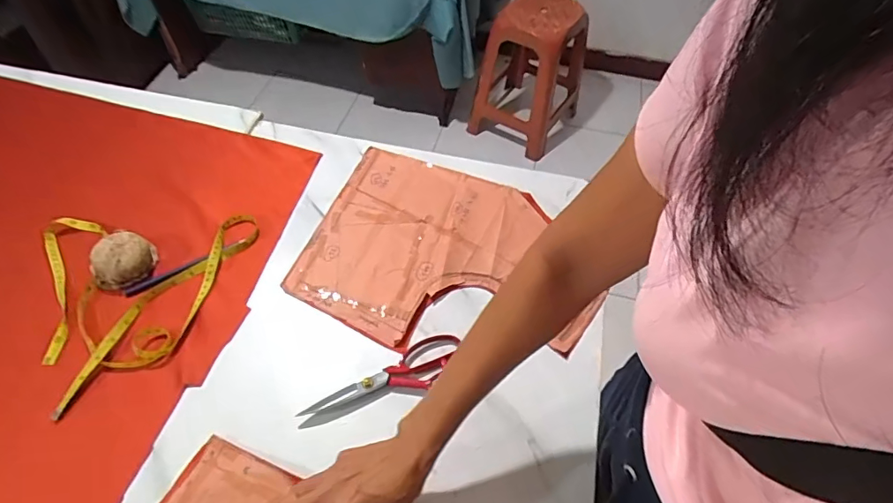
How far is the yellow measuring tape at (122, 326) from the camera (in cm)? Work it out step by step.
Edge pixels: (252, 218), (53, 420)
Actual size ≈ 37.0 cm
Size in pixels = √((252 − 53)² + (420 − 218)²) = 284 px
Focal length ≈ 500 px
Distance = focal length × actual size / size in pixels = 500 × 37.0 / 284 = 65.1 cm
